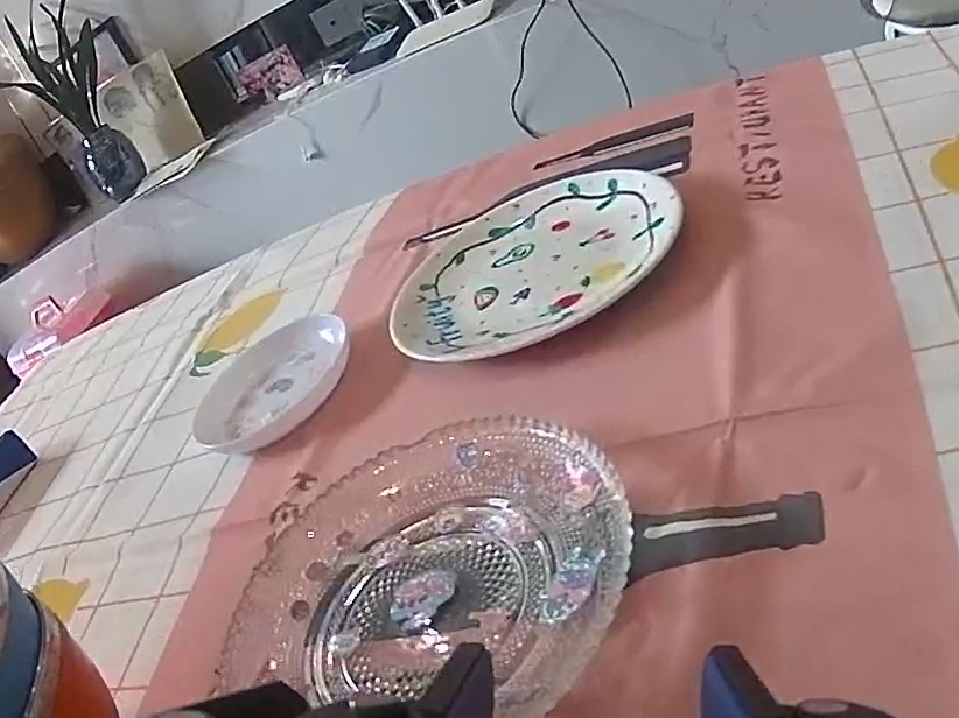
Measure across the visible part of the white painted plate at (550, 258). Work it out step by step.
Actual size ≈ 14.7 cm
Edges: (392, 337), (678, 194)
Size in the image = sqrt((678 - 392)^2 + (337 - 194)^2) = 320 px
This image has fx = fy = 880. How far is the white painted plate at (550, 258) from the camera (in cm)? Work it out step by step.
Depth = focal length * actual size / size in the image = 880 * 14.7 / 320 = 40.4 cm
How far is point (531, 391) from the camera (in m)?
0.343
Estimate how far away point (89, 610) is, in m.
0.367
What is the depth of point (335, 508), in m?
0.335
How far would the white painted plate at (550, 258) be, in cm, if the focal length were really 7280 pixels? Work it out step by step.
Depth = focal length * actual size / size in the image = 7280 * 14.7 / 320 = 334.4 cm
